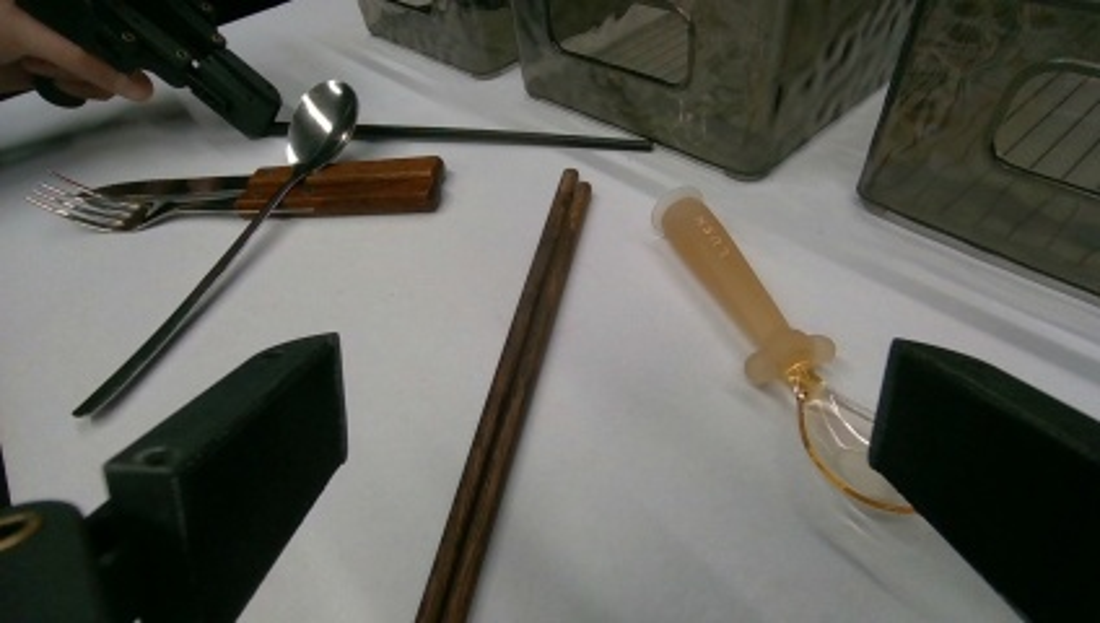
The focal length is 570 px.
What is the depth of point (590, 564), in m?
0.136
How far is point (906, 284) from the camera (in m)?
0.182
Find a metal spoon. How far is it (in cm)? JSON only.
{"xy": [322, 123], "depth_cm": 26.9}
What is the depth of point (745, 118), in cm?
21.3
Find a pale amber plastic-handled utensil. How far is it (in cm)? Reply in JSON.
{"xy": [834, 421], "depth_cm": 15.2}
